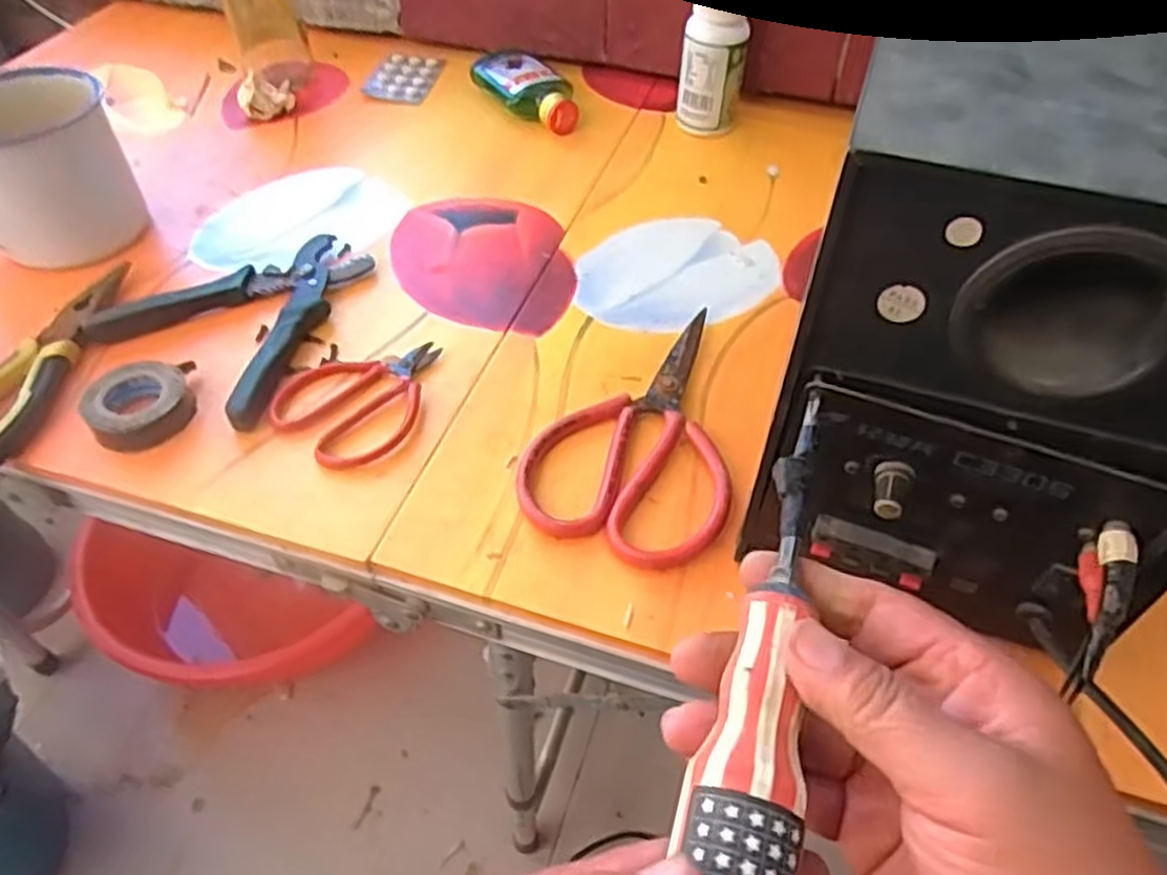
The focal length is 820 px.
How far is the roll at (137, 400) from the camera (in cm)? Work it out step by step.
Edges: (78, 406), (196, 406)
True span ≈ 6.7 cm
Apparent span = 196 - 78 = 118 px
Depth = focal length · true span / apparent span = 820 · 6.7 / 118 = 46.6 cm
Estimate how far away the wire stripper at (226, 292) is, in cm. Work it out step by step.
Edges: (366, 254), (235, 429)
True span ≈ 13.9 cm
Apparent span = √((366 - 235)² + (429 - 254)²) = 219 px
Depth = focal length · true span / apparent span = 820 · 13.9 / 219 = 52.0 cm
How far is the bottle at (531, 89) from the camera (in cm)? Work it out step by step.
Edges: (475, 60), (576, 125)
True span ≈ 10.3 cm
Apparent span = √((576 - 475)² + (125 - 60)²) = 120 px
Depth = focal length · true span / apparent span = 820 · 10.3 / 120 = 70.4 cm
